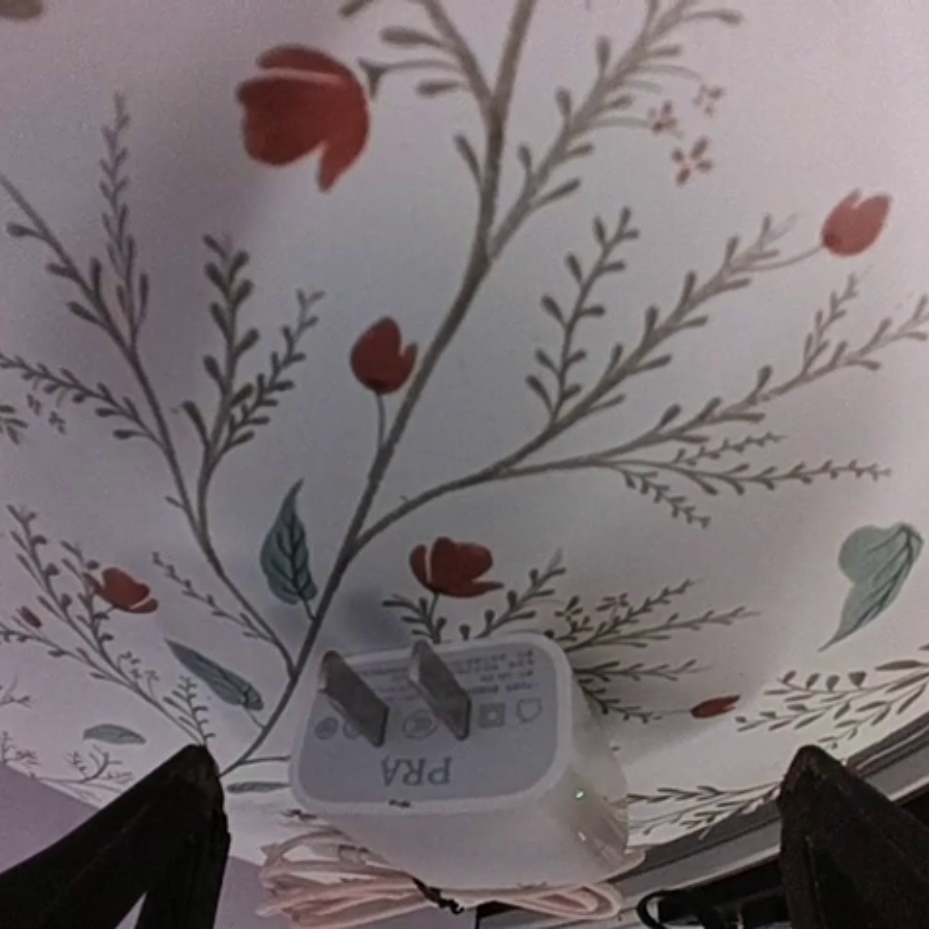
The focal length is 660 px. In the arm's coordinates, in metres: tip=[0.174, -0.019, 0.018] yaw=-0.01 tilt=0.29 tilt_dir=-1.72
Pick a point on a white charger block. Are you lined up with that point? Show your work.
White charger block: pixel (515, 804)
Spot straight below the gripper: (501, 796)
Error right in the image ≈ 0.002 m
Error up in the image ≈ 0.021 m
Image right, in the arm's axes = (cos(yaw), sin(yaw)) = (cos(-0.01), sin(-0.01)) = (1.000, -0.010)
Image up, in the arm's axes = (-sin(yaw), cos(yaw)) = (0.010, 1.000)
Move = error right · image right + error up · image up = 0.002 · (1.000, -0.010) + 0.021 · (0.010, 1.000) = (0.002, 0.021) m
Goal = tip + move = (0.174, -0.019) + (0.002, 0.021) = (0.176, 0.002) m
Length of the move = √(0.002² + 0.021²) = 0.021 m
Lined up (within 0.02 m)? 0.021 ≥ 0.02, so no
